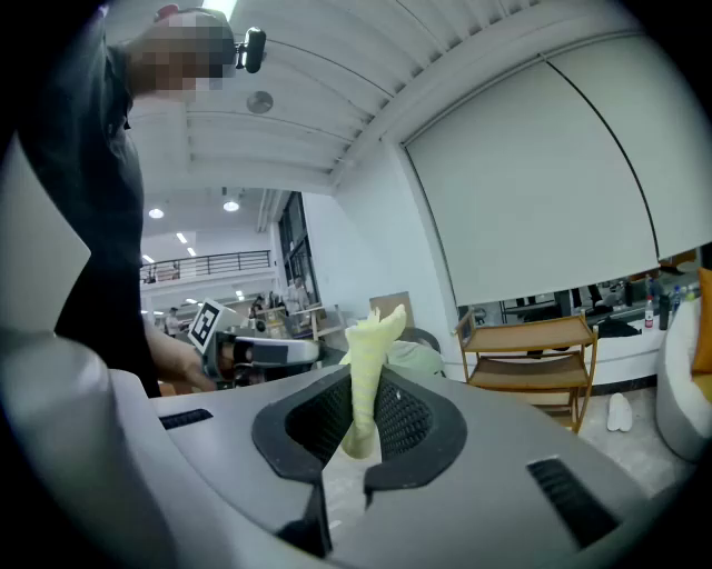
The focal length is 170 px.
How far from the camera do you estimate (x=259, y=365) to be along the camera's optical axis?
0.162 metres

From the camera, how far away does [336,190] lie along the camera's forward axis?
232.9cm

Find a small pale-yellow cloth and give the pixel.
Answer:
[369,335]

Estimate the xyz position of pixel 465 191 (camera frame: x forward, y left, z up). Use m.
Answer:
(1.210, -0.878, 0.793)

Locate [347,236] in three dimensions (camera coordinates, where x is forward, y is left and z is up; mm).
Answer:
(2277, 211, 663)

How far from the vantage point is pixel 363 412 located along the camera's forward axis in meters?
0.087

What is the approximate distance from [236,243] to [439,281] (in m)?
7.563

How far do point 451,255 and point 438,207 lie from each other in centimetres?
46.8

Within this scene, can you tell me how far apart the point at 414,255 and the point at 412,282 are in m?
0.264

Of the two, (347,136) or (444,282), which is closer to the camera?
(444,282)

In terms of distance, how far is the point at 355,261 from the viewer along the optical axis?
2.225m

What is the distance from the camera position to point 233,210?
496.6cm

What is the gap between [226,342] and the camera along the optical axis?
0.548 ft

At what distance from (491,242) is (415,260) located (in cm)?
66.0

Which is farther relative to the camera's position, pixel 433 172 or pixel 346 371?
pixel 433 172

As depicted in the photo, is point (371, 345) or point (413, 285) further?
point (413, 285)

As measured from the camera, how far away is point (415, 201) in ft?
4.549

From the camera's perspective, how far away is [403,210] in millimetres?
1510
